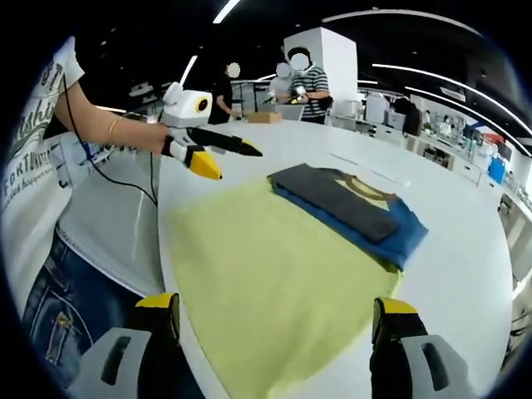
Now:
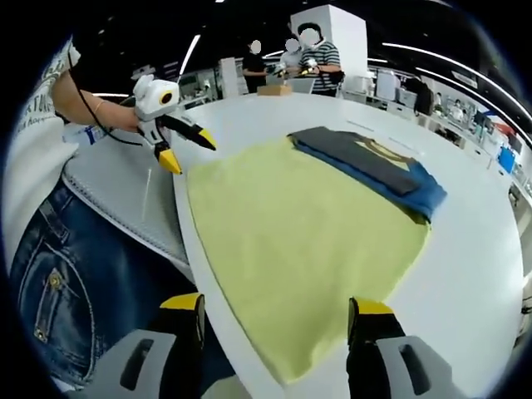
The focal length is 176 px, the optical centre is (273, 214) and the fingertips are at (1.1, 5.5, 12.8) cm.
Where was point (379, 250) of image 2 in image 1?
[341, 305]
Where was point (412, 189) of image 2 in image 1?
[389, 233]
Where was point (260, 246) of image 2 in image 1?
[230, 298]
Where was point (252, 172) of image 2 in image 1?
[228, 219]
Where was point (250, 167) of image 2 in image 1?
[228, 213]
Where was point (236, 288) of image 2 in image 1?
[207, 334]
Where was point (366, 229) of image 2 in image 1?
[332, 283]
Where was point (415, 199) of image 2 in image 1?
[389, 246]
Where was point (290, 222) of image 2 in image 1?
[258, 276]
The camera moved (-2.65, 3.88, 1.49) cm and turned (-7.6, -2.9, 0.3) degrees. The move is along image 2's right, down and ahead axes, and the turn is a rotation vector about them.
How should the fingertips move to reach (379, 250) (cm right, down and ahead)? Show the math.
Match in image 1: (341, 305)
Lens distortion: too large to triangulate
Estimated depth ≈ 15.7 cm
Right of the camera ≈ 11.0 cm
Down from the camera ≈ 3.7 cm
From the fingertips = (right, down, depth) - fingertips = (11.0, 3.7, 15.7) - (1.1, 5.5, 12.8) = (9.9, -1.8, 2.9) cm
Between the fingers? no
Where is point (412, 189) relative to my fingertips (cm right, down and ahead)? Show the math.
Match in image 1: (389, 233)
Lens distortion: too large to triangulate
Estimated depth ≈ 21.7 cm
Right of the camera ≈ 22.5 cm
Down from the camera ≈ -4.1 cm
From the fingertips = (right, down, depth) - fingertips = (22.5, -4.1, 21.7) - (1.1, 5.5, 12.8) = (21.4, -9.6, 8.9) cm
Between the fingers? no
